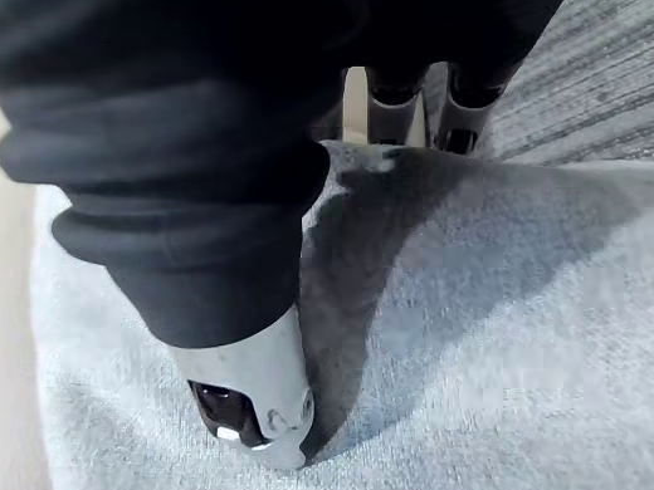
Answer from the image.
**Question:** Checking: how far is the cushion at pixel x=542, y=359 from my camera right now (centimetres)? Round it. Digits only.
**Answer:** 9

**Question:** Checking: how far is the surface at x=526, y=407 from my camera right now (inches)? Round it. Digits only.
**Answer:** 3

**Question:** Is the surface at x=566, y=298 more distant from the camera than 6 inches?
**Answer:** No

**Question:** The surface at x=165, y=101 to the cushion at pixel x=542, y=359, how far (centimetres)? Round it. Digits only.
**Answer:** 9

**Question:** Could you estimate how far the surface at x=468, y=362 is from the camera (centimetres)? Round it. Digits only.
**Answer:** 9

